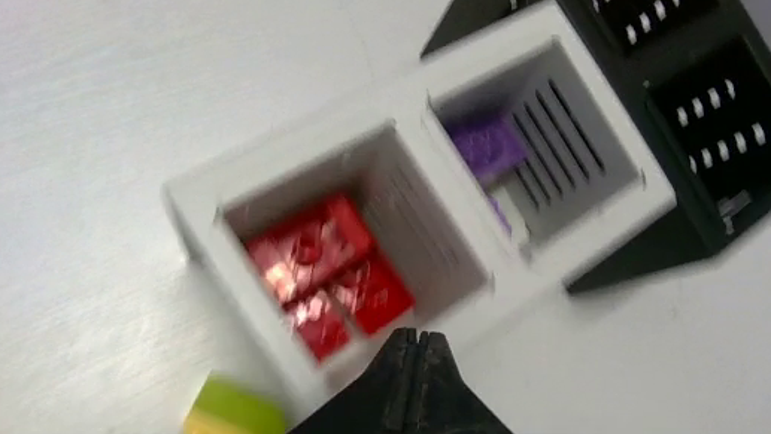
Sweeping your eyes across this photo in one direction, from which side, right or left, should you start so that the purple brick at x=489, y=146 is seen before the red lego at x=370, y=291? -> Right
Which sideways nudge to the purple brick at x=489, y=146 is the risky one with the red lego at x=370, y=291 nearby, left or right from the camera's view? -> Left
